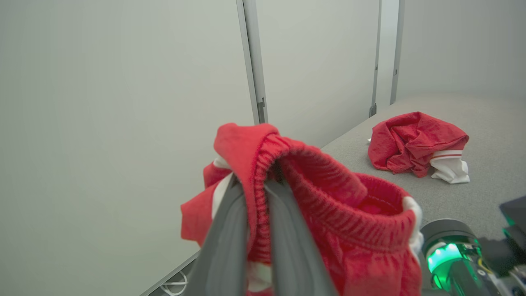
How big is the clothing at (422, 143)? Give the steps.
Real span ≈ 13.0 cm
Edge pixels: (417, 176), (427, 115)
Apparent span = √((427 - 417)² + (176 - 115)²) = 62 px
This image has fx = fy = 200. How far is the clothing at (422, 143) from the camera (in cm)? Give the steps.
Distance = focal length · real span / apparent span = 200 · 13.0 / 62 = 41.9 cm
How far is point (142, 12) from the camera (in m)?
0.44
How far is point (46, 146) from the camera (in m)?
0.37
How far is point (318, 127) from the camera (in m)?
1.05
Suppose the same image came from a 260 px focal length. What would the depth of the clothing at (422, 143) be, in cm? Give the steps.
Distance = focal length · real span / apparent span = 260 · 13.0 / 62 = 54.5 cm
